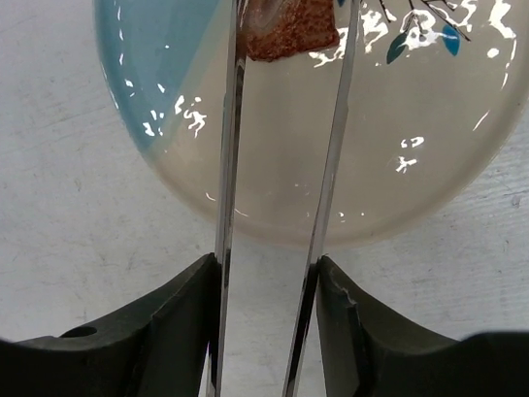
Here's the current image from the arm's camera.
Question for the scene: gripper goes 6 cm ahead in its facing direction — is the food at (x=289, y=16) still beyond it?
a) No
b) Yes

b)

